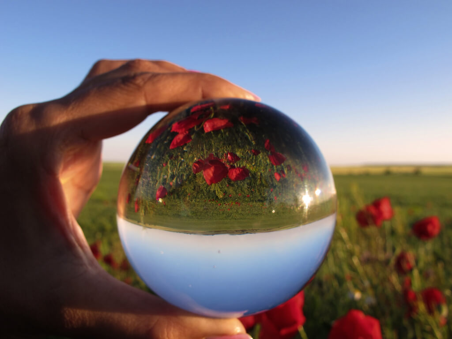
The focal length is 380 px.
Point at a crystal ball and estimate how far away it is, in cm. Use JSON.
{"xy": [226, 207], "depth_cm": 13.1}
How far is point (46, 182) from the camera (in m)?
0.178
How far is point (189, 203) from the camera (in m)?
0.133
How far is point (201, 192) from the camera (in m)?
0.132
